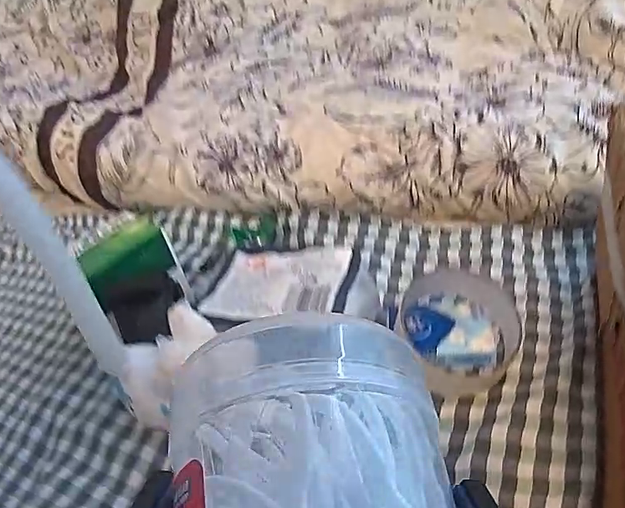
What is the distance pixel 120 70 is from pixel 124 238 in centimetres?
52.4

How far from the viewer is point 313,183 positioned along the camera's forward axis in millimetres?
489

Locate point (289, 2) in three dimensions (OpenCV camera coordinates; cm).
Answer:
(-3.4, -38.3, 71.5)

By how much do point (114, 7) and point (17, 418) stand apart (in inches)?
28.01

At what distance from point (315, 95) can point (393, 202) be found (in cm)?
16.0

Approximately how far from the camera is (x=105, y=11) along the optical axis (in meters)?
0.79

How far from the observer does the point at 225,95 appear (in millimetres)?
626

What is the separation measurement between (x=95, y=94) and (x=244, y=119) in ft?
1.18

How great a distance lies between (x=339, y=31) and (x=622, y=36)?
1.188 feet

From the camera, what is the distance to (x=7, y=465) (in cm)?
32.4

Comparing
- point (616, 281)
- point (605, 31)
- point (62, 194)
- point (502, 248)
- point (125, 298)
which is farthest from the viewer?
point (62, 194)

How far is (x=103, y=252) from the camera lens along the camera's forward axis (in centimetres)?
38.9

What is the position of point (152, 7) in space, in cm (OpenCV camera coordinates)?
(-25.7, -41.5, 75.8)

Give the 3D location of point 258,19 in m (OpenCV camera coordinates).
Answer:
(-0.079, -0.357, 0.722)

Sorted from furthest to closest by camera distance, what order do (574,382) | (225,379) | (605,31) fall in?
(605,31) > (574,382) > (225,379)

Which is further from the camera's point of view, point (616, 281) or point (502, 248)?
point (502, 248)

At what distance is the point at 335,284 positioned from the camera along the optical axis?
0.34 meters

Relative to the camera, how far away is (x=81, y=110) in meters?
0.63

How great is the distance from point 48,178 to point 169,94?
0.20 meters

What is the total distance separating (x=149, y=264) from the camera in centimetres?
39.5

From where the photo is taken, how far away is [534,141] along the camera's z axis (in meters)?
0.43

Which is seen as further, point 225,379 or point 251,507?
point 225,379
